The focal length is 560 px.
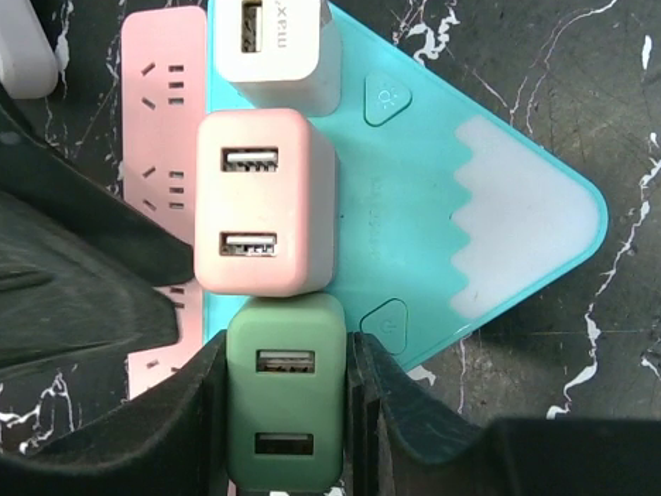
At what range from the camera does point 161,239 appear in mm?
209

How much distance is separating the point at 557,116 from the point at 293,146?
11.8cm

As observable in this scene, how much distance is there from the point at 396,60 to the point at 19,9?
0.215 m

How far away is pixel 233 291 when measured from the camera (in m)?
0.122

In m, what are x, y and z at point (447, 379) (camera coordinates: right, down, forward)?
(0.046, 0.052, 0.219)

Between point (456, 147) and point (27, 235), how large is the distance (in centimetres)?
11.3

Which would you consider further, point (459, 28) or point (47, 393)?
point (47, 393)

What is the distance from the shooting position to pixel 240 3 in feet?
0.426

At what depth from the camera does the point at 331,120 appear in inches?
6.16

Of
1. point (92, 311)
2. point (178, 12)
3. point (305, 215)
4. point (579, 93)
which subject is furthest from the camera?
point (178, 12)

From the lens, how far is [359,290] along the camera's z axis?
0.157 metres

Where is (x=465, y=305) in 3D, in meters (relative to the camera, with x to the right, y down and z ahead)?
(0.038, 0.016, 0.156)

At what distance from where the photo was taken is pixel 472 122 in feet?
0.507

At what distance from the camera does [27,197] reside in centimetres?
19.1

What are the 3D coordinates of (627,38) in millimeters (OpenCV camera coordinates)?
(97, -68, 184)

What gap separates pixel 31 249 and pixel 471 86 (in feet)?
0.508

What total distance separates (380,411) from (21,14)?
0.280 m

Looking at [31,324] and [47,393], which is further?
[47,393]

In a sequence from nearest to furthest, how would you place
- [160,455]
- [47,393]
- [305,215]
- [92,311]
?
[160,455] < [305,215] < [92,311] < [47,393]

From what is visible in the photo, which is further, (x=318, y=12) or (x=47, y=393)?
(x=47, y=393)

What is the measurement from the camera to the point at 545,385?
204 millimetres

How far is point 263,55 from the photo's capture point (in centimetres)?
12.9

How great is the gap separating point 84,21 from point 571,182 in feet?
0.802
